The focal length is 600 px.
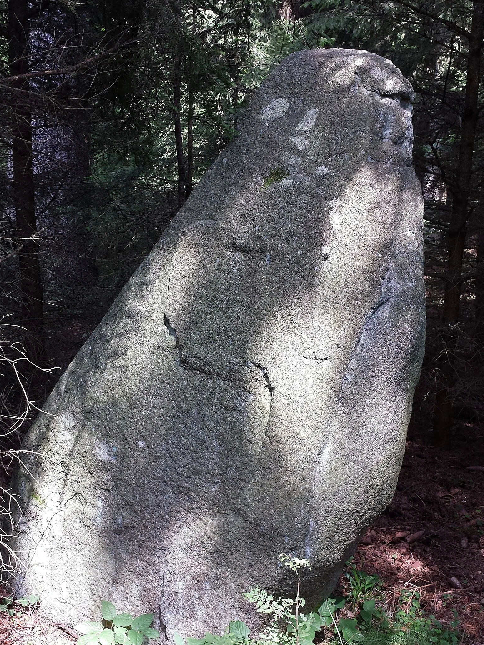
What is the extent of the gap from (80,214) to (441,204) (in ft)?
11.3

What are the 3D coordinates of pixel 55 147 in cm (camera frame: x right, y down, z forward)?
(-163, -153, 539)

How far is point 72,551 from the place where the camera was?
3379mm

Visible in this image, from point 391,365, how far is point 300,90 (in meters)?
1.66

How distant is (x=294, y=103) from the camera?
3.53m

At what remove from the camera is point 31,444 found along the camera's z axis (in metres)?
3.64

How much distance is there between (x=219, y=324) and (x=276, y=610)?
1.48m

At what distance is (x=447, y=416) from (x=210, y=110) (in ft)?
11.4

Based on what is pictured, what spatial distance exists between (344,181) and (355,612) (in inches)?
99.5

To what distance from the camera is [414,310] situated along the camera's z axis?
126 inches

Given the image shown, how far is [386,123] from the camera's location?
11.1 feet

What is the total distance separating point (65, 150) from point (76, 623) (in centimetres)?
381

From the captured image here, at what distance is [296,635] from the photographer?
277 cm

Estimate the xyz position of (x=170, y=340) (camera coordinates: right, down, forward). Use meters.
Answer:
(-0.40, 0.10, 3.39)

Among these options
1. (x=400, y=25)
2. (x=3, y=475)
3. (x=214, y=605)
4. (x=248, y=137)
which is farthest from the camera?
(x=400, y=25)

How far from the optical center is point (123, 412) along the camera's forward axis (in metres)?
3.37

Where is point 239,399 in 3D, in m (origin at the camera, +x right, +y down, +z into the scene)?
(-0.01, 0.40, 3.14)

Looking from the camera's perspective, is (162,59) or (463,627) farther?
(162,59)

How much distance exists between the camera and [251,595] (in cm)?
286

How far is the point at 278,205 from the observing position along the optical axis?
3370 millimetres

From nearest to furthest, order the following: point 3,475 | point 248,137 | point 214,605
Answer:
point 214,605
point 248,137
point 3,475

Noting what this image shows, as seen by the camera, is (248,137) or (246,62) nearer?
(248,137)
